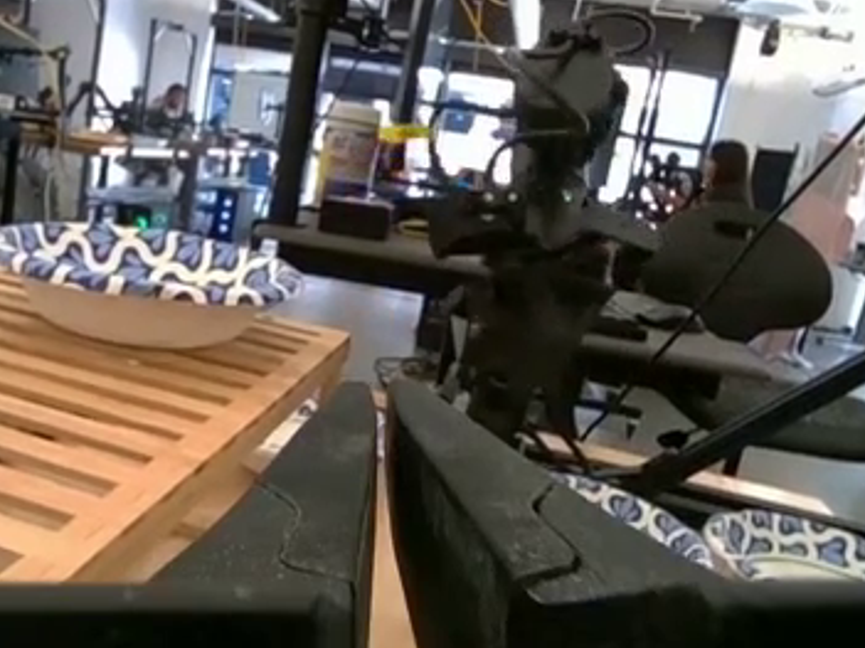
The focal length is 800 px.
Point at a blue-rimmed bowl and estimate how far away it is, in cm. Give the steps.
Position in the image: (131, 287)
Edges: (9, 270), (274, 303)
Size in pixels = sqrt((274 - 9)^2 + (303 - 270)^2) = 267 px
True size: about 13.3 cm
Distance from the camera = focal length * true size / size in pixels = 800 * 13.3 / 267 = 39.9 cm
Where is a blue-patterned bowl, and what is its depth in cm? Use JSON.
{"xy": [779, 545], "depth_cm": 65.7}
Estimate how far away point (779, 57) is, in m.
4.56
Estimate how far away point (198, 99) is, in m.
4.74
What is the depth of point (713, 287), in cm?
168.1
